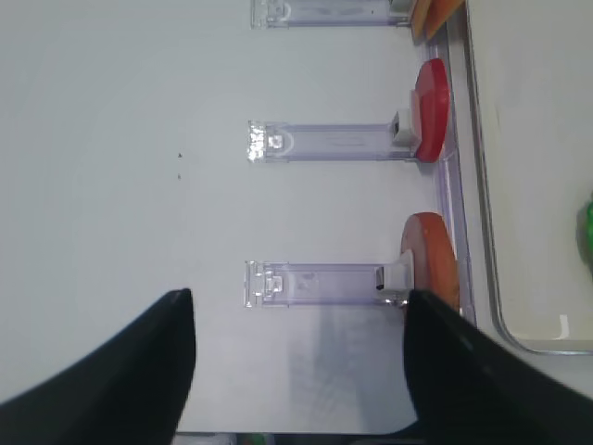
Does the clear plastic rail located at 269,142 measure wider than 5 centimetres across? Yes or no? No
